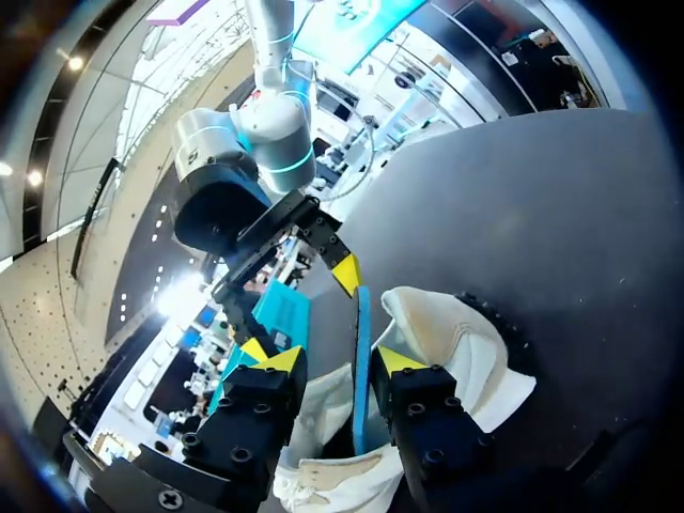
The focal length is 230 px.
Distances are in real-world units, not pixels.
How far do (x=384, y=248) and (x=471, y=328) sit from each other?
14.63 inches

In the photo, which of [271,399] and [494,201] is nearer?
[271,399]

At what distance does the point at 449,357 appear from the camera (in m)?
0.092

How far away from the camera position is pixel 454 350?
9.2 cm

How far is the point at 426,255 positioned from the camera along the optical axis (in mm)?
313

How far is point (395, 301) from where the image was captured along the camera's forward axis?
0.354 feet

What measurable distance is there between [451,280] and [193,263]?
24.066ft

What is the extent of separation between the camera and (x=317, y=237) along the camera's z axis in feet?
0.586

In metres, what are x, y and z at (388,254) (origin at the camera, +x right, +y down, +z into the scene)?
(0.093, -0.013, 0.426)

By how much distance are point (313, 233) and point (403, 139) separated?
504.9 centimetres

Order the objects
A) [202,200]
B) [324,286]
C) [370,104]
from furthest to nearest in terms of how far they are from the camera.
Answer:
[370,104]
[324,286]
[202,200]

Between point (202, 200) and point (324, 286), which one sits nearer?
point (202, 200)

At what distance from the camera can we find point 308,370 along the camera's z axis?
0.430 m

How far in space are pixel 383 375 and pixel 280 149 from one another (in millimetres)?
309

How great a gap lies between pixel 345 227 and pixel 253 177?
0.646m

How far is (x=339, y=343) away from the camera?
39.2 centimetres

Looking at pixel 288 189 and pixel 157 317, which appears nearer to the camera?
pixel 288 189

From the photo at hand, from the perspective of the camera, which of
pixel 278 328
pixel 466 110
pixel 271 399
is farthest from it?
pixel 466 110

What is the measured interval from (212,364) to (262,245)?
20.762 feet

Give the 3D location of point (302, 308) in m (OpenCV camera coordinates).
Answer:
(-0.109, 0.137, 0.654)

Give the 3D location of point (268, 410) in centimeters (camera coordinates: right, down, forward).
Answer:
(-2.5, 5.3, 6.5)

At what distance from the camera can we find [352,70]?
3.008 feet

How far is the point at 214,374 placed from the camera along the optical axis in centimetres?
470.1
